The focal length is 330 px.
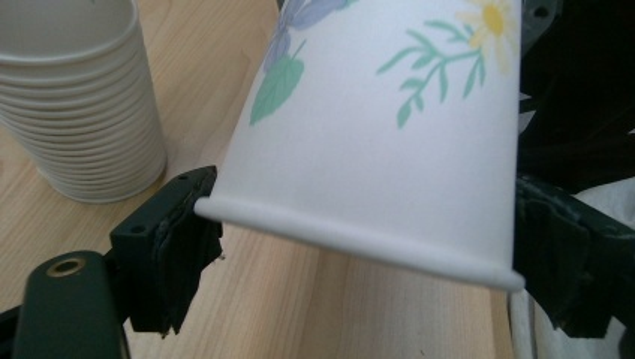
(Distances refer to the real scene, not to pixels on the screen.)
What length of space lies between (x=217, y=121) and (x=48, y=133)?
12.2 cm

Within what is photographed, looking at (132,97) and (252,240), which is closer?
(132,97)

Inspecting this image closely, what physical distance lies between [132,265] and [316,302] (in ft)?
0.498

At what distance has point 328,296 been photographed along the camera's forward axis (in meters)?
0.202

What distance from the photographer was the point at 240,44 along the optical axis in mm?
326

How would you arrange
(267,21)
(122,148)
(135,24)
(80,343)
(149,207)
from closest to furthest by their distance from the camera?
(80,343)
(149,207)
(135,24)
(122,148)
(267,21)

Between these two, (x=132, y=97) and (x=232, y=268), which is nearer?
(x=132, y=97)

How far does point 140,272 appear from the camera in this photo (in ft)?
0.207

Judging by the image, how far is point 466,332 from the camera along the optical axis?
209mm

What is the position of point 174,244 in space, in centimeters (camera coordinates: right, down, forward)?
(-3.0, 1.4, 6.8)

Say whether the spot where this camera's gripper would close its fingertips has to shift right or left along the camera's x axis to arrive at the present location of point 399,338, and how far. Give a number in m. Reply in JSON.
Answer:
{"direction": "right", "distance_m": 0.040}

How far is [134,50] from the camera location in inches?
6.00

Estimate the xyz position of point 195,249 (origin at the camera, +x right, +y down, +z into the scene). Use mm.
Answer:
(-29, 17, 78)

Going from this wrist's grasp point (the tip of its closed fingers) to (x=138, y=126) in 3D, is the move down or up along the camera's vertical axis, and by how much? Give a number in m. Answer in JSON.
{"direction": "up", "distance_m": 0.031}

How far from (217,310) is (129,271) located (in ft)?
0.439

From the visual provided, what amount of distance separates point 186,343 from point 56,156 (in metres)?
0.119

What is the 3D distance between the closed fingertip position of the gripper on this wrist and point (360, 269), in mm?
122

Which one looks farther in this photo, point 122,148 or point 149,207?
point 122,148

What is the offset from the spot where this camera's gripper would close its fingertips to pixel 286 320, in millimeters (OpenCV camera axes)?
(-28, 80, 77)

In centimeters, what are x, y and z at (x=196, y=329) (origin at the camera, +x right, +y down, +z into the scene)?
(-6.5, 8.1, 17.5)

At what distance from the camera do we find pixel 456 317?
0.213 m

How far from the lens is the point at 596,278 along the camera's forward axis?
61 millimetres

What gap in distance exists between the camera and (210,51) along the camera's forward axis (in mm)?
310

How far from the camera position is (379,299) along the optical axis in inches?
8.20

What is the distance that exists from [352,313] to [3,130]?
0.258m

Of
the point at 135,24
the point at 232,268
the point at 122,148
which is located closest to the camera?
the point at 135,24

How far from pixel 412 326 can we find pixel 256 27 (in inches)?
12.66
